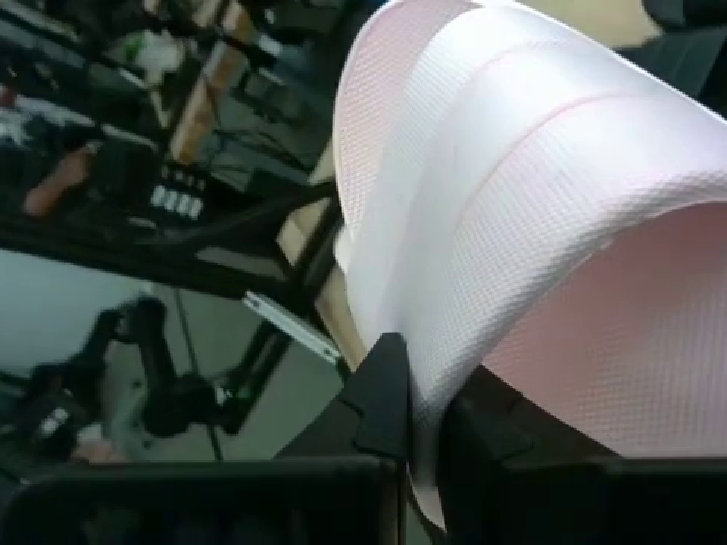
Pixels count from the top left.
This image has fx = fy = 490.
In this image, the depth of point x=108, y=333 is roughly 0.84 metres.
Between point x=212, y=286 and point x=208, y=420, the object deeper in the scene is point x=208, y=420.
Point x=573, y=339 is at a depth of 0.14 metres.
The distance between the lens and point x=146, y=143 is 1.74 metres.
